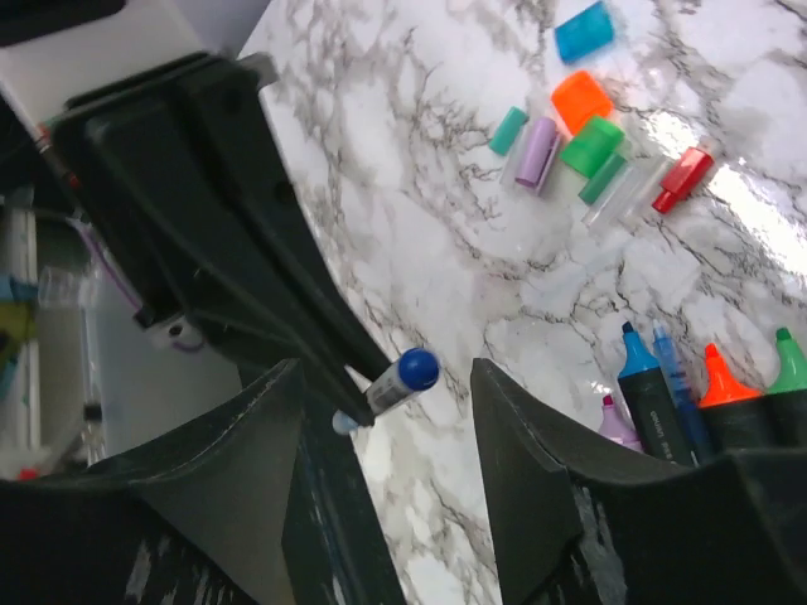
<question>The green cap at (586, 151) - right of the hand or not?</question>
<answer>yep</answer>
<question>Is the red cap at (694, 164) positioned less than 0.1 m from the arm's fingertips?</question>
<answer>nope</answer>
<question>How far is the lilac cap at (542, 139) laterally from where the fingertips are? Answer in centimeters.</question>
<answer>8.9 cm right</answer>
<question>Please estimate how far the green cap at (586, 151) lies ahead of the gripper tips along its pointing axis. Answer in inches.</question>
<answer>6.5 in</answer>
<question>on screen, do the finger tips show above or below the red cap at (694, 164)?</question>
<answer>below</answer>
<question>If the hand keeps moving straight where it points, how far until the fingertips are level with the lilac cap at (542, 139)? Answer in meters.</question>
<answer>0.184 m</answer>
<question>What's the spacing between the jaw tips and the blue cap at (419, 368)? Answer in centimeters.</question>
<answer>2.1 cm</answer>
